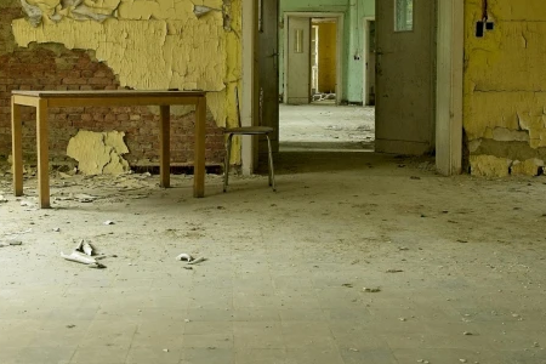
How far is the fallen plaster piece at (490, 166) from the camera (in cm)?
612.5
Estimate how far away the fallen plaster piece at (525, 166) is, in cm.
613.3
